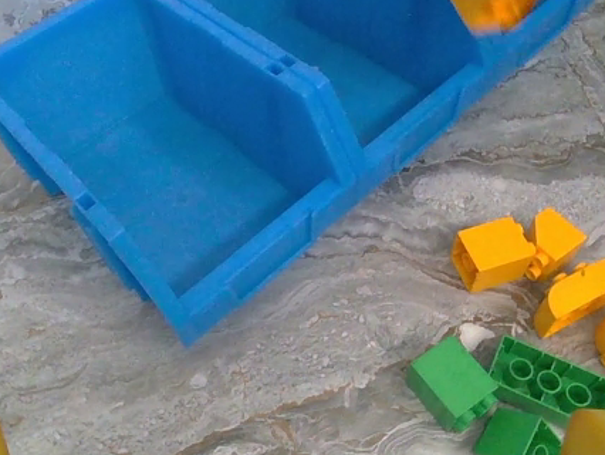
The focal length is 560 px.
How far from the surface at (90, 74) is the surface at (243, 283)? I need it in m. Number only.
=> 0.224
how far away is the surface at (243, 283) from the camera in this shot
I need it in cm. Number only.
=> 34.2
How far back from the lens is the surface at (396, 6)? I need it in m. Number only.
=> 0.449
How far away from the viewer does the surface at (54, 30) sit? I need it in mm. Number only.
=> 395
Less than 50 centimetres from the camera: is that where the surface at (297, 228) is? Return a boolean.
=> true
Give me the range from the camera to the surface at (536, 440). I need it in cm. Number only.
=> 30.7
